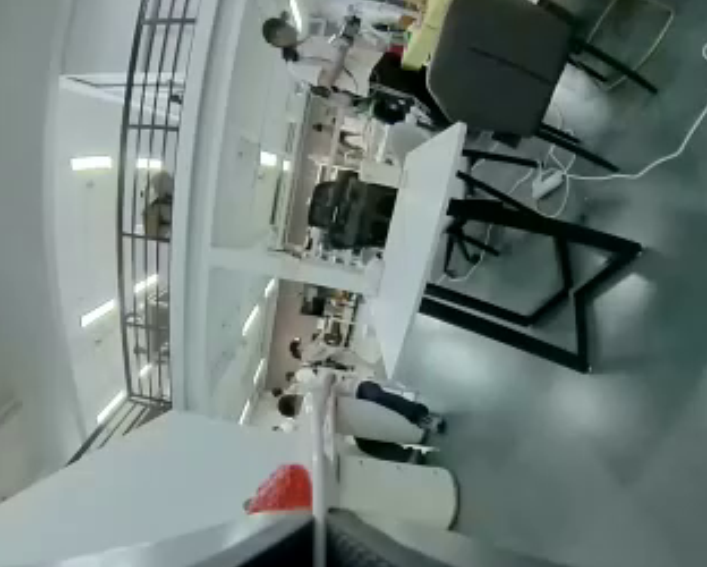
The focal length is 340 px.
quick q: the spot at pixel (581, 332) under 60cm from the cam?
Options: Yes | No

No

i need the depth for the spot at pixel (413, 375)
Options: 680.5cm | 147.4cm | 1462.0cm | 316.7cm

316.7cm

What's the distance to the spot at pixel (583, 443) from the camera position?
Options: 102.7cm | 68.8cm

102.7cm

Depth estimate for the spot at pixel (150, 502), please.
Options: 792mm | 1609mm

1609mm

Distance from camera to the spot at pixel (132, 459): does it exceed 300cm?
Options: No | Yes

No

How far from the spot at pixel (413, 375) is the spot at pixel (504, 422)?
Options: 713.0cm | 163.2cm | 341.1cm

163.2cm

